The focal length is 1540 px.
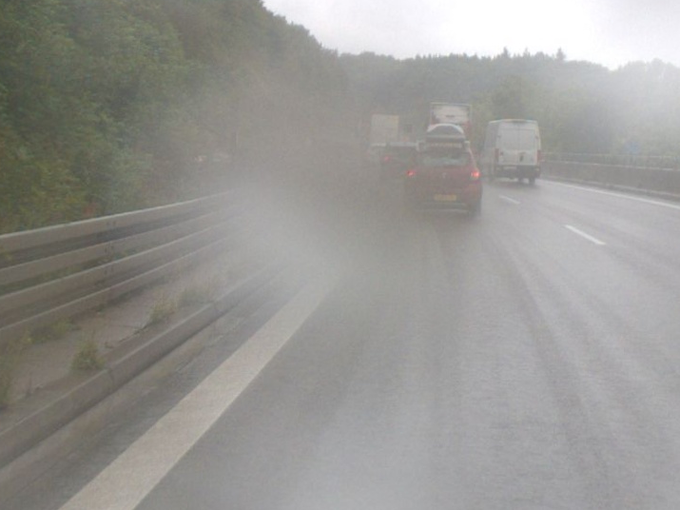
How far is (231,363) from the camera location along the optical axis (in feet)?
36.3

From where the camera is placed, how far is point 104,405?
9.49 m

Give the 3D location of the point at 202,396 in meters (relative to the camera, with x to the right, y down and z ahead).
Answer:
(-0.83, 0.81, 9.63)

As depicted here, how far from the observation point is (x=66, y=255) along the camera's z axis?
37.2 feet

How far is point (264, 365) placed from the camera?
10.9 metres

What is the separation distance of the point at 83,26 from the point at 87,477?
49.5 feet

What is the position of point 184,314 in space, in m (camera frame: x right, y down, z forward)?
(-1.28, 0.47, 13.11)

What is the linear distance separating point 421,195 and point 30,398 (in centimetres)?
2398

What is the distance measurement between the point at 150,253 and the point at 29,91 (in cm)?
442

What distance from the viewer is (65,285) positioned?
11497 mm

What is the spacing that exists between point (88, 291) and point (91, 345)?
2.35 m

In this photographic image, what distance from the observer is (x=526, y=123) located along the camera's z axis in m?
62.5

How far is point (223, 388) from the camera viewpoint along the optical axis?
996 cm

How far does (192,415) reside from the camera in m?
9.02

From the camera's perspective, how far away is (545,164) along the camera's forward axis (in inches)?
2466

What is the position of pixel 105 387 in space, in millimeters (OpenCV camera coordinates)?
(-1402, 751, 9575)
